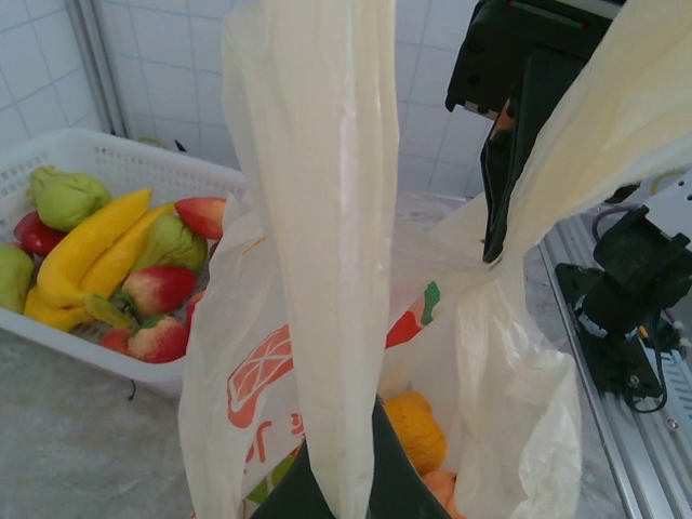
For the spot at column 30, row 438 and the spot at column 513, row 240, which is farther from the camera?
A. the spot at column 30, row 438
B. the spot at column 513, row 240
A.
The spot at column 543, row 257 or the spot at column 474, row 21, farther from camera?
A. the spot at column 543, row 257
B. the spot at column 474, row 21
A.
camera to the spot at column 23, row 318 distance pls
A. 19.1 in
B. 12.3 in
B.
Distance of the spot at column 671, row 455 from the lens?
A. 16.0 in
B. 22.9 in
A.
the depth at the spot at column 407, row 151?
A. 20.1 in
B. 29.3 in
B.
